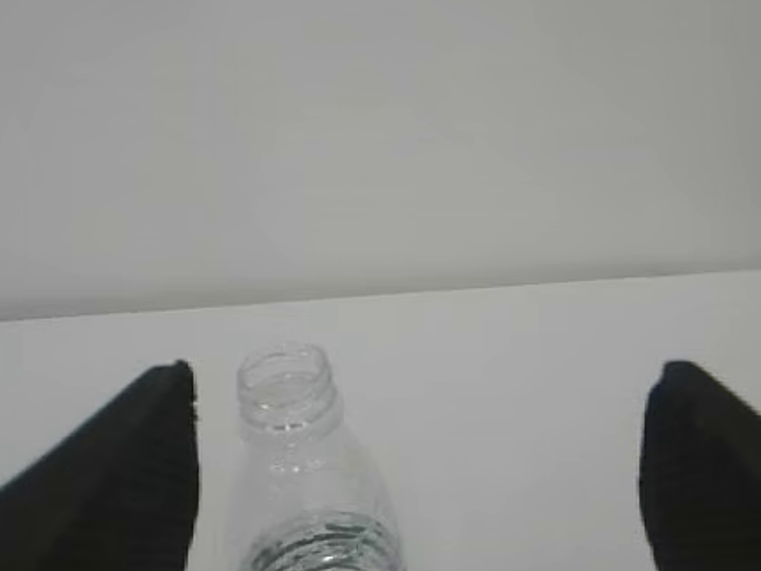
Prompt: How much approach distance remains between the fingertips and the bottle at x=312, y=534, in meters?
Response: About 0.11 meters.

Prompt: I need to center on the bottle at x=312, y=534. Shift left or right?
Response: Left.

